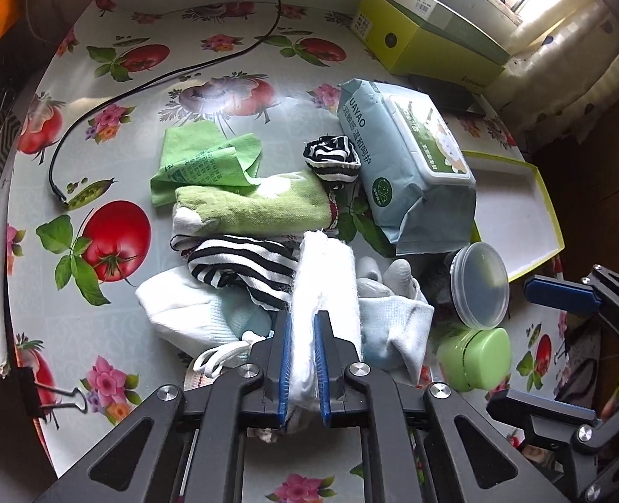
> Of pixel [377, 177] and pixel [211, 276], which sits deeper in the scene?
My answer is pixel [377, 177].
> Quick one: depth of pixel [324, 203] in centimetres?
Depth: 18.0 cm.
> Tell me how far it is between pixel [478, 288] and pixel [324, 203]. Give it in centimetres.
It comes to 13.5 cm.
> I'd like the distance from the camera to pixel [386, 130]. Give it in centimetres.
The depth is 19.0 cm.
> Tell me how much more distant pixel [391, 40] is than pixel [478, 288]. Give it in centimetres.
10.7 cm.
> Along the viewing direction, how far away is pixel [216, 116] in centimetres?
21.7 cm, roughly.
